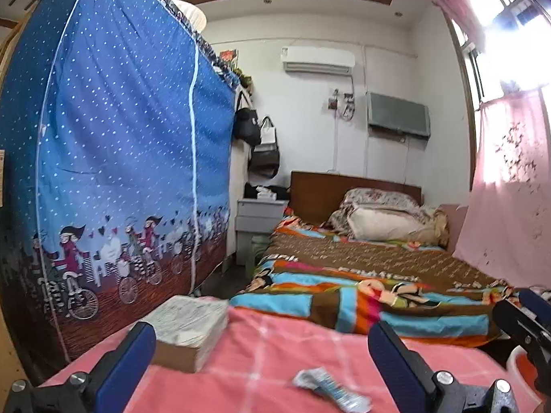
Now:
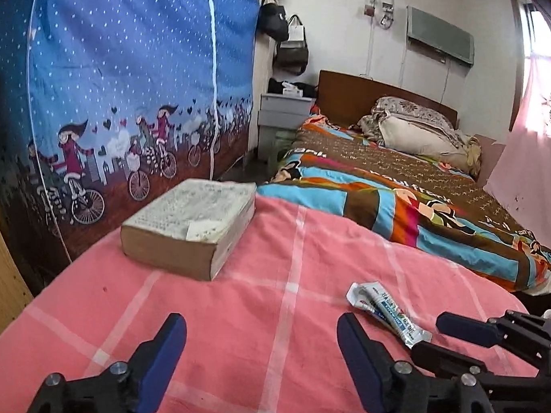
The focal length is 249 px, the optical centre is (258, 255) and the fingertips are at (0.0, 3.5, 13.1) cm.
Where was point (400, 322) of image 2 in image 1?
[335, 394]
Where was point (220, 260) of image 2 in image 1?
[202, 358]
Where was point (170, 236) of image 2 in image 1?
[164, 341]
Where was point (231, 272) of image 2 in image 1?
[210, 367]
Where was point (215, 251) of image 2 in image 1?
[198, 352]
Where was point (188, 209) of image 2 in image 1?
[177, 321]
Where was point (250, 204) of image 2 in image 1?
[223, 318]
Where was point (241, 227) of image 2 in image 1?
[217, 335]
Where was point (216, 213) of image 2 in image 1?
[198, 325]
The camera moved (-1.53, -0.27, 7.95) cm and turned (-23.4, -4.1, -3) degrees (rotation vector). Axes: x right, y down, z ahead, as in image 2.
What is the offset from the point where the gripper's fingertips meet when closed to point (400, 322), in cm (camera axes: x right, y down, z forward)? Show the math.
Match in image 1: (335, 394)
Lens distortion: too large to triangulate
Depth by eye ≈ 15.0 cm
Right of the camera ≈ 10.0 cm
Down from the camera ≈ 4.7 cm
From the fingertips = (right, down, depth) - fingertips = (10.0, 4.7, 15.0) - (0.0, 3.5, 13.1) = (10.0, 1.2, 1.9) cm
Between the fingers? no
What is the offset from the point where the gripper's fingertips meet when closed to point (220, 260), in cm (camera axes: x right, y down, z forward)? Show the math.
Match in image 1: (202, 358)
Lens distortion: too large to triangulate
Depth by eye ≈ 19.2 cm
Right of the camera = (x - centre x) * depth / focal length = (220 - 258) * 19.2 / 249 = -2.9 cm
Down from the camera = (y - centre y) * depth / focal length = (260 - 255) * 19.2 / 249 = 0.4 cm
From the fingertips = (right, down, depth) - fingertips = (-2.9, 0.4, 19.2) - (0.0, 3.5, 13.1) = (-2.9, -3.1, 6.1) cm
Between the fingers? no
